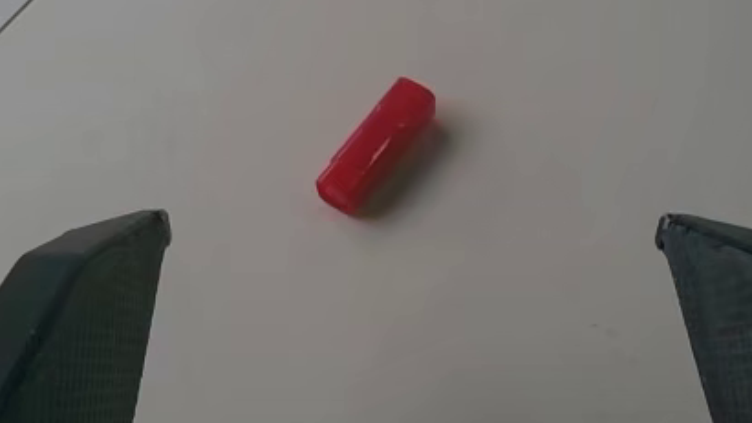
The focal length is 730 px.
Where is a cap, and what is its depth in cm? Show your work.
Location: (377, 143)
Endpoints: (331, 204), (425, 87)
Apparent size = √((425 - 331)² + (204 - 87)²) = 150 px
Actual size ≈ 3.3 cm
Depth = focal length · actual size / apparent size = 730 · 3.3 / 150 = 16.1 cm
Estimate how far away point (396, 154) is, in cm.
15.4
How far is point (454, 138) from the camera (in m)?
0.157
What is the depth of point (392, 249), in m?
0.145
